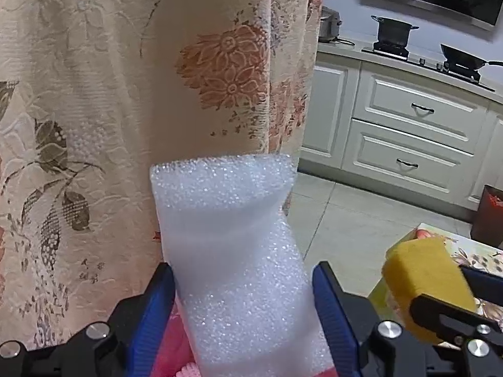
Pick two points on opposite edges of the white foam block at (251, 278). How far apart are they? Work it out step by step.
Physical size ≈ 4.8 cm
Edge pixels: (177, 293), (304, 269)
Size in the image = √((304 - 177)² + (293 - 269)²) = 129 px
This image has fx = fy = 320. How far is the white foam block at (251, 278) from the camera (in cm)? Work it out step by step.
Distance from the camera = focal length · physical size / size in the image = 320 · 4.8 / 129 = 11.9 cm
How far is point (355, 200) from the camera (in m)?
1.690
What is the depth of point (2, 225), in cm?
10.0
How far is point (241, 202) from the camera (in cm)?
11.2
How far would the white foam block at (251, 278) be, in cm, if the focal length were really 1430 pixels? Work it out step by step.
Distance from the camera = focal length · physical size / size in the image = 1430 · 4.8 / 129 = 53.2 cm
